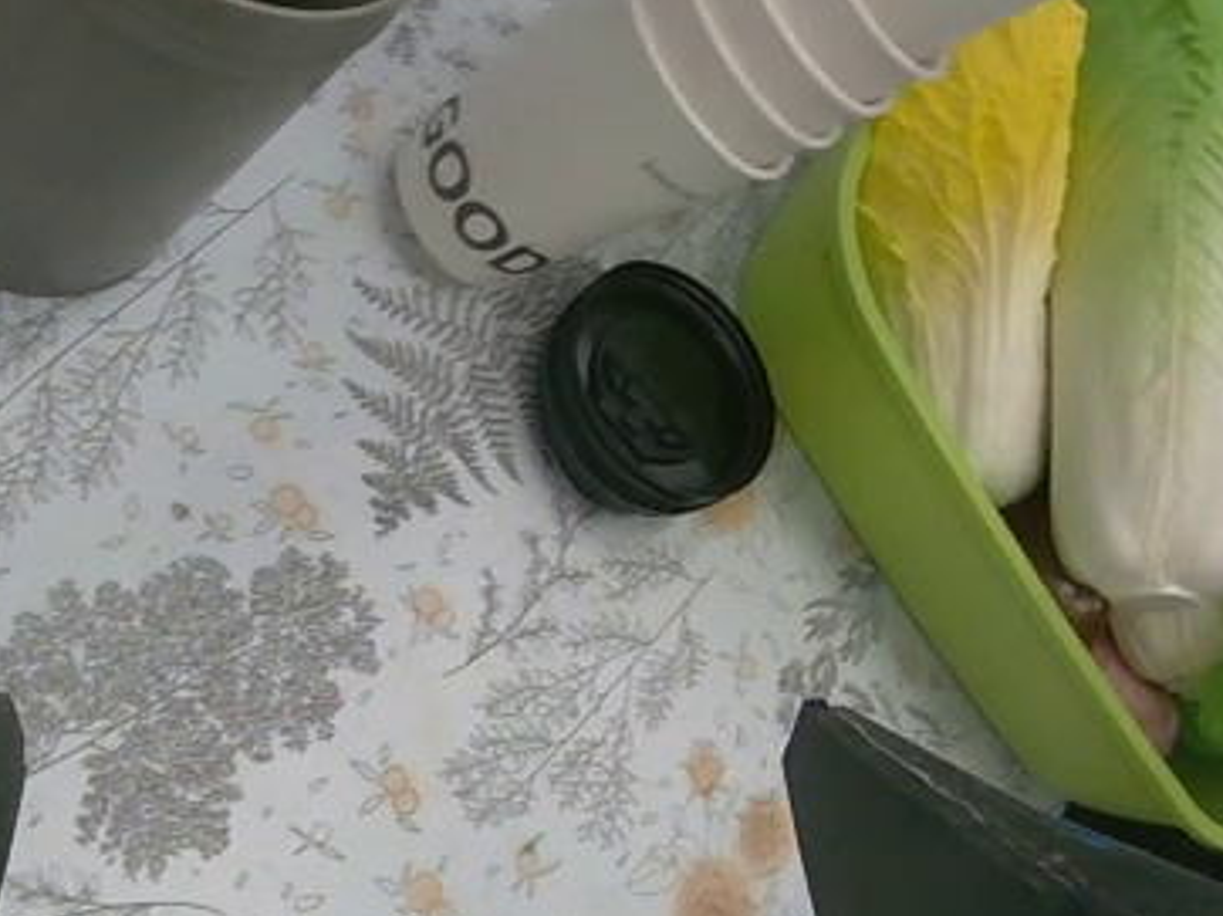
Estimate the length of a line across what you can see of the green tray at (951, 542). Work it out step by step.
True span ≈ 29.9 cm
Opposite edges: (782, 201), (1158, 823)
Apparent span = √((1158 − 782)² + (823 − 201)²) = 727 px
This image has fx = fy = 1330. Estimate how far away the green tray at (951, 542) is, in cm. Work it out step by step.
Distance from the camera = focal length × true span / apparent span = 1330 × 29.9 / 727 = 54.7 cm
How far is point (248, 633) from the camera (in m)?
0.409
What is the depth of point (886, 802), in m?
0.121
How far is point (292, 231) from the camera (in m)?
0.445
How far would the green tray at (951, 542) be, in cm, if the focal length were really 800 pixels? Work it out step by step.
Distance from the camera = focal length × true span / apparent span = 800 × 29.9 / 727 = 32.9 cm
